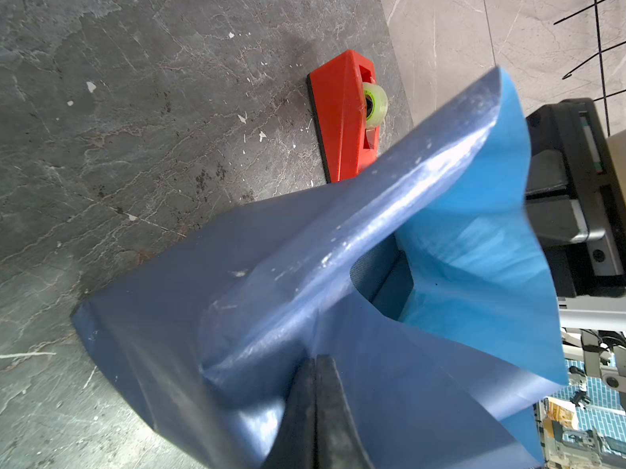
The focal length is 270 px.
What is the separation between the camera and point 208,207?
0.215 m

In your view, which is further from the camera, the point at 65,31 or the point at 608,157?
the point at 65,31

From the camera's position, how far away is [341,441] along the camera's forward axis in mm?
61

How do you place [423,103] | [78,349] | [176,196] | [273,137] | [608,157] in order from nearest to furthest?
[608,157] < [78,349] < [176,196] < [273,137] < [423,103]

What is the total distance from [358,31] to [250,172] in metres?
0.388

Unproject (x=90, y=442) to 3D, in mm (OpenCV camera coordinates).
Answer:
(-120, 106, 149)

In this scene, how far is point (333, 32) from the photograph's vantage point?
0.400 m

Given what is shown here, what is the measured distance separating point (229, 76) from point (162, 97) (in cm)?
7.3

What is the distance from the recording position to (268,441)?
84 millimetres

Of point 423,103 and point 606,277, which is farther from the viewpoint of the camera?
point 423,103

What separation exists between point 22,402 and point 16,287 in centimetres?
5.2

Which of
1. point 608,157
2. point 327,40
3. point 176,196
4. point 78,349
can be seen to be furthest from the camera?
point 327,40

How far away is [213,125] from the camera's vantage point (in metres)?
0.225

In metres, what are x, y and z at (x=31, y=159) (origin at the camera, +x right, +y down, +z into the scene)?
(-0.149, -0.037, 0.141)

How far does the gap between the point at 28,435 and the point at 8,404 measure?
0.017 meters

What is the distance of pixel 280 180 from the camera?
278 millimetres

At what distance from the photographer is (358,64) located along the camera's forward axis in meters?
0.299

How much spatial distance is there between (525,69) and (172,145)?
70.7 centimetres

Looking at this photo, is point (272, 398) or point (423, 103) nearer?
point (272, 398)

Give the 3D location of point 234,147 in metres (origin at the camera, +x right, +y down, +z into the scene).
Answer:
(-0.071, -0.074, 0.239)

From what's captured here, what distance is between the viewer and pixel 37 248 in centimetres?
14.0

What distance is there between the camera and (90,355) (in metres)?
0.145

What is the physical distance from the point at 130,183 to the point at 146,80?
72 mm
